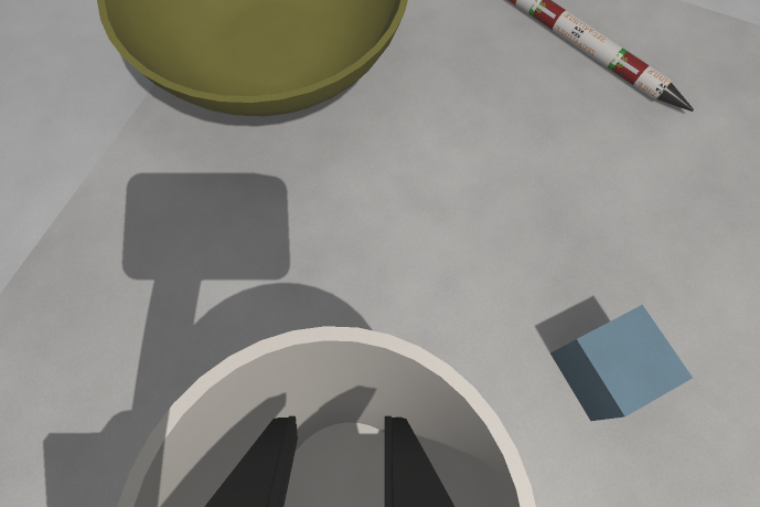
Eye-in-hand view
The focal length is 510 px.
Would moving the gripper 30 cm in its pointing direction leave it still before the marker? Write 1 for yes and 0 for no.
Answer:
0
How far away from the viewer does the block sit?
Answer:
about 17.7 cm
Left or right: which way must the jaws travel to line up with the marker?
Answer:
right
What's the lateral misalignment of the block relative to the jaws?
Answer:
right: 9.2 cm
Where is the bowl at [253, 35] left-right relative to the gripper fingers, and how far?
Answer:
left: 5.7 cm
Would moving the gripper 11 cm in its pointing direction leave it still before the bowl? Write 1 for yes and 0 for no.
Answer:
1
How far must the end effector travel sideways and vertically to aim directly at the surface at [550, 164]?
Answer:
right: 8.8 cm / up: 2.1 cm
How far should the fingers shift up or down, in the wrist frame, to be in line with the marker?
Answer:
up: 7.2 cm
